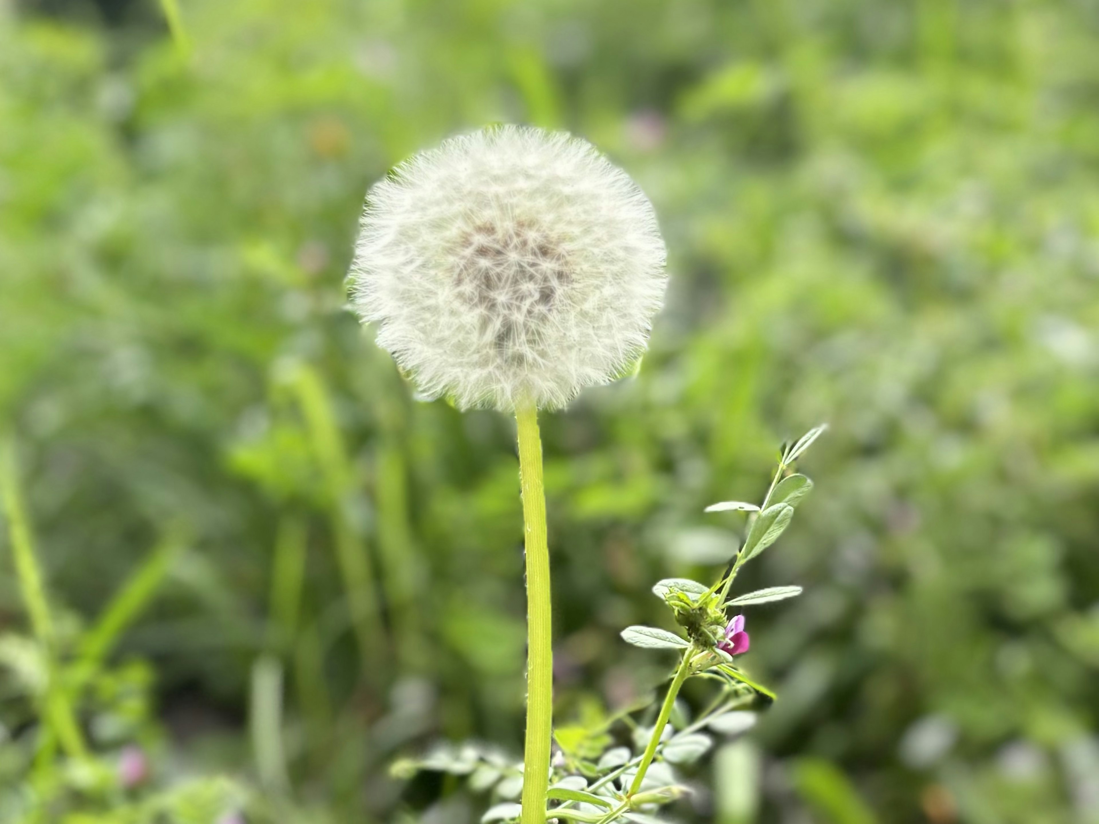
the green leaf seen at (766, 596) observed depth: 25 cm
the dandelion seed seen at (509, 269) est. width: 5 cm
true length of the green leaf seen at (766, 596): 1 cm
